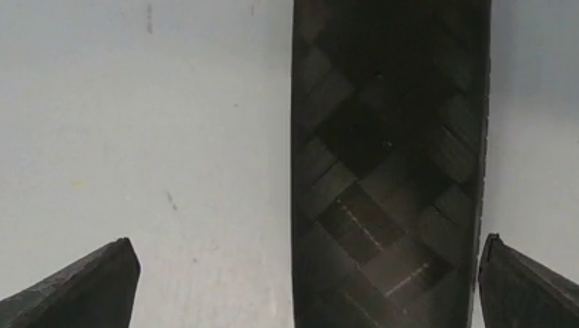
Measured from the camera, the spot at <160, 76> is two hundred thirty-nine millimetres away.
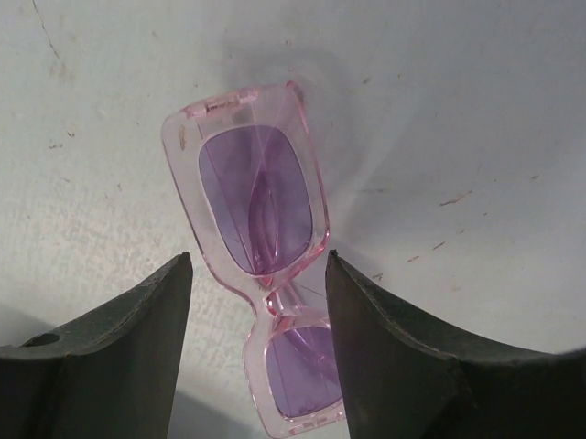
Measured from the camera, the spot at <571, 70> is one hundred thirty millimetres away.
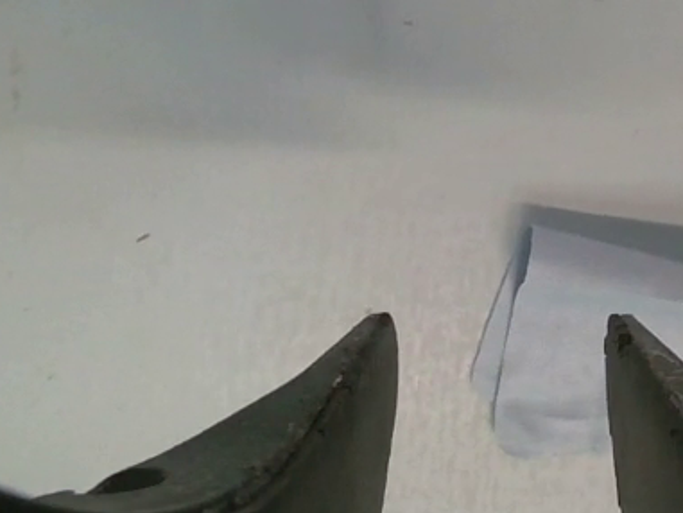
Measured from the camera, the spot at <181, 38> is one hundred seventy-seven millimetres away.
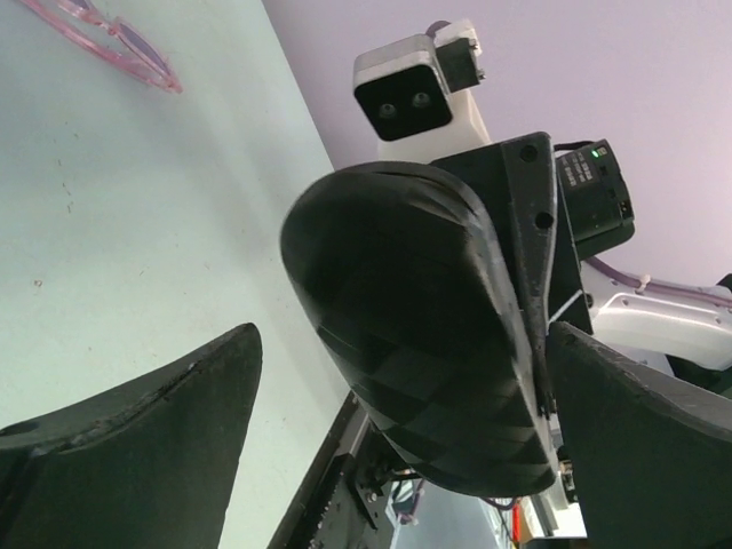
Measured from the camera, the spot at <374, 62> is two hundred thirty-two millimetres away.
